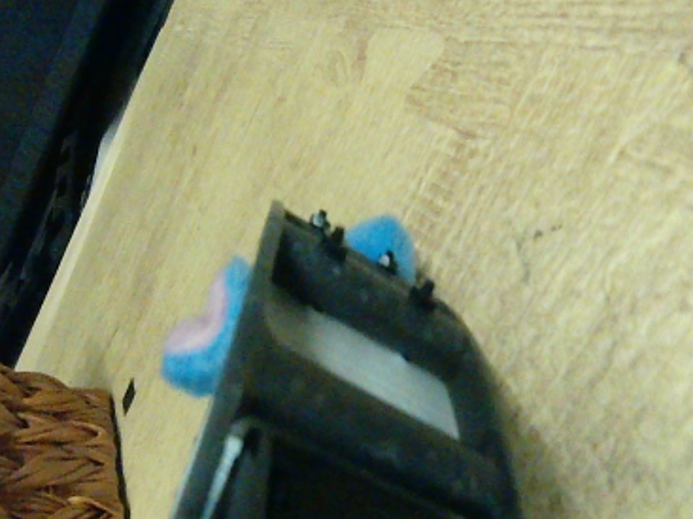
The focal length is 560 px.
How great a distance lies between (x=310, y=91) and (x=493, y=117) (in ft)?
0.30

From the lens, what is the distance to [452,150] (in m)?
0.13

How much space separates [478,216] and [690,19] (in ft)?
0.16

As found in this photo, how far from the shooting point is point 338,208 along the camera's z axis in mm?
159

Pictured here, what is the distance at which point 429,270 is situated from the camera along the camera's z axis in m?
0.12

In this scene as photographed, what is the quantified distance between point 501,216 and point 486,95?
0.03 meters

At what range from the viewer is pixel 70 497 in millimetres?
188

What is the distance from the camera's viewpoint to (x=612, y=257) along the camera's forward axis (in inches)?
3.70

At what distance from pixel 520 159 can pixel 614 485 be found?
0.06 metres

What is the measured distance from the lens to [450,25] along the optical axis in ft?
0.48

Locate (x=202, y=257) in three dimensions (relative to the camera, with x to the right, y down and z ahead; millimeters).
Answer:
(-61, 0, 224)

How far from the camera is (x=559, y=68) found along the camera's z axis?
115 millimetres

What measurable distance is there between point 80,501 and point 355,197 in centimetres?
14.3

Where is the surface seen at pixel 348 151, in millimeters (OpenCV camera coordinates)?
(-1, -32, 164)

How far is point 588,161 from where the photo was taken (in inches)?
4.06

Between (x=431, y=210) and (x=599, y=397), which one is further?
(x=431, y=210)

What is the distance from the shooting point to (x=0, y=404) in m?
0.20

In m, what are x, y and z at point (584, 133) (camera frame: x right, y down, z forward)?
(0.043, -0.023, 0.106)
